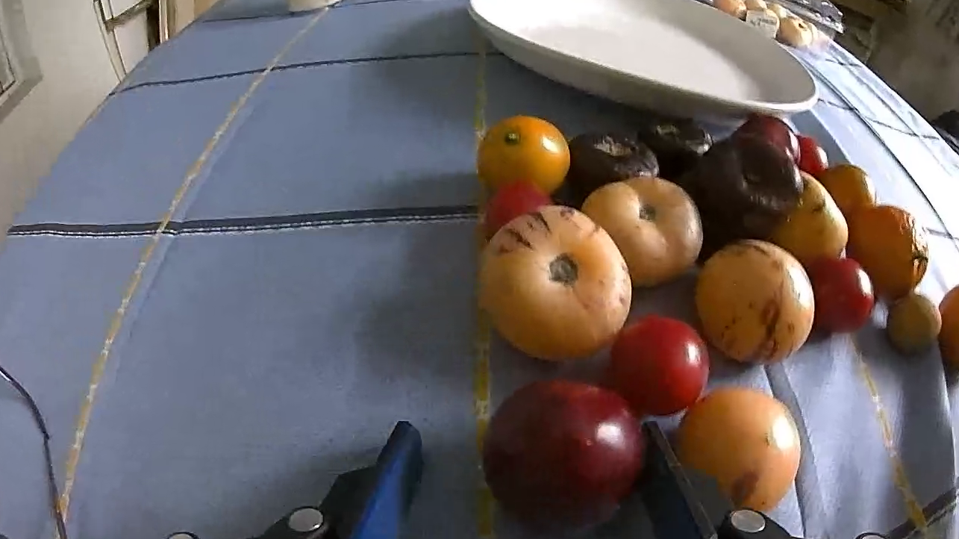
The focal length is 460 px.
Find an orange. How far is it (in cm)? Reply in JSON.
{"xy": [520, 148], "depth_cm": 16.7}
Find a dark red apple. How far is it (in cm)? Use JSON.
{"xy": [562, 454], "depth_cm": 9.9}
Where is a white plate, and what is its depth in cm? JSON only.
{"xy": [628, 43], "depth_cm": 31.3}
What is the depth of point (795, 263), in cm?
14.0
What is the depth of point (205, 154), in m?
0.20
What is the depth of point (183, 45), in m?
0.30
